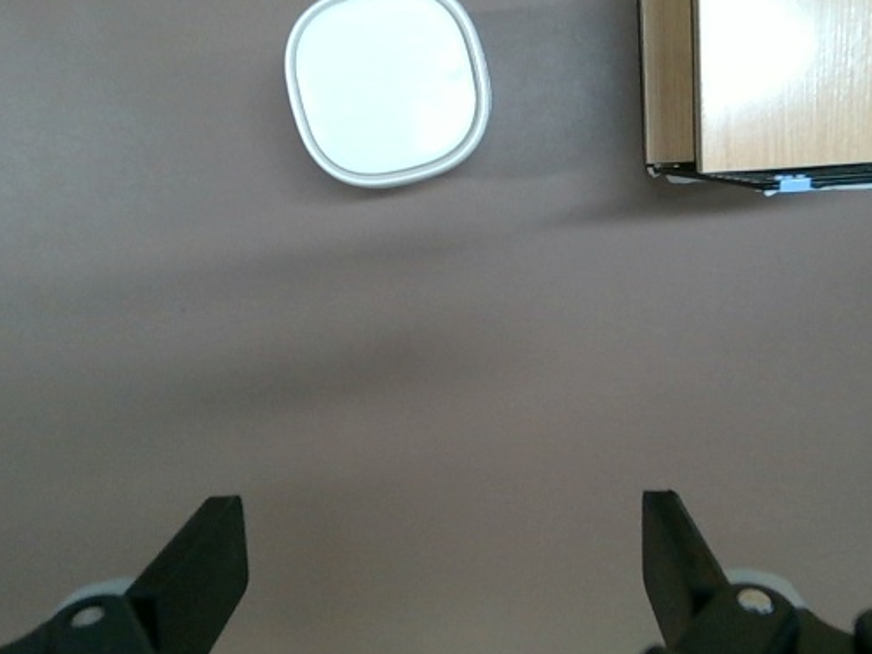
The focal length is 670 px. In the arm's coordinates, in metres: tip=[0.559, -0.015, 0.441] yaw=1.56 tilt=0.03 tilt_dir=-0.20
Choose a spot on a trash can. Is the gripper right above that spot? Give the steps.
Trash can: pixel (389, 86)
Where the gripper would land: (486, 237)
Error right in the image ≈ -0.059 m
Error up in the image ≈ 0.119 m
Image right, in the arm's axes = (cos(yaw), sin(yaw)) = (cos(1.56), sin(1.56)) = (0.011, 1.000)
Image up, in the arm's axes = (-sin(yaw), cos(yaw)) = (-1.000, 0.011)
Move = error right × image right + error up × image up = -0.059 × (0.011, 1.000) + 0.119 × (-1.000, 0.011) = (-0.120, -0.058) m
New position = tip + move = (0.559, -0.015) + (-0.120, -0.058) = (0.439, -0.073) m
Length of the move = √((-0.120)² + (-0.058)²) = 0.133 m
Lined up (within 0.02 m)? 0.133 ≥ 0.02, so no
